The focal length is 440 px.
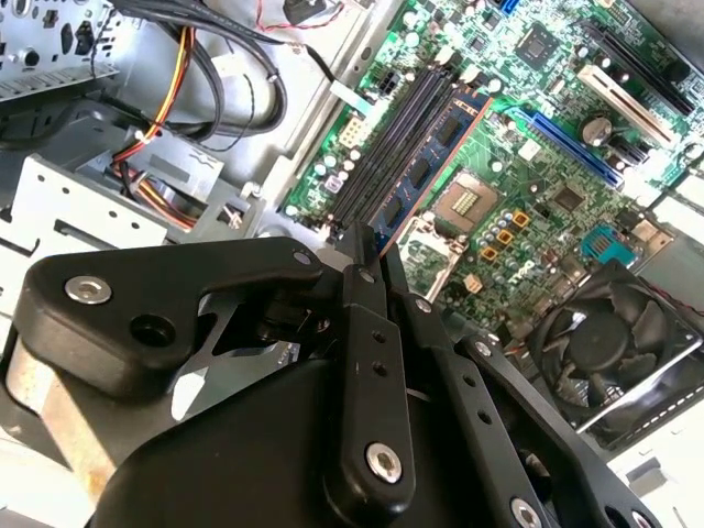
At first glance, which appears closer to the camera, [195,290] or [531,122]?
[195,290]

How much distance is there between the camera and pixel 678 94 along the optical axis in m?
0.297

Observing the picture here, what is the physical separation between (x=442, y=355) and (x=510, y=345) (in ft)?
1.010

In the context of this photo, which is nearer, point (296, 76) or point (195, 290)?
point (195, 290)

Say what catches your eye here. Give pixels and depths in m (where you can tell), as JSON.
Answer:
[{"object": "ram", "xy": [435, 164]}, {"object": "open metal processor socket", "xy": [466, 204], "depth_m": 0.341}]

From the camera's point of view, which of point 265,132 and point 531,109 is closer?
point 531,109

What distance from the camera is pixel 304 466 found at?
64mm

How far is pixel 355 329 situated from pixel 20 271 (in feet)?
0.640

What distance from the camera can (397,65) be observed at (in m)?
0.291

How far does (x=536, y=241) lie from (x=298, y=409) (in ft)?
1.087

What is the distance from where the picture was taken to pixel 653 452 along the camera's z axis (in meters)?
0.250

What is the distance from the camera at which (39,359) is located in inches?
2.61

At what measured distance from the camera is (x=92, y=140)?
26.8cm

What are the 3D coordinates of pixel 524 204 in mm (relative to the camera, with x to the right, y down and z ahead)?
(137, -47, 342)

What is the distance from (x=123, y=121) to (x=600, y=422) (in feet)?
1.163

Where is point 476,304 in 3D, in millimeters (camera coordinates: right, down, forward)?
(113, 37, 390)

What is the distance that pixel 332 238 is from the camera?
1.102ft

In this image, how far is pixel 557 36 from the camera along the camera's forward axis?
283mm
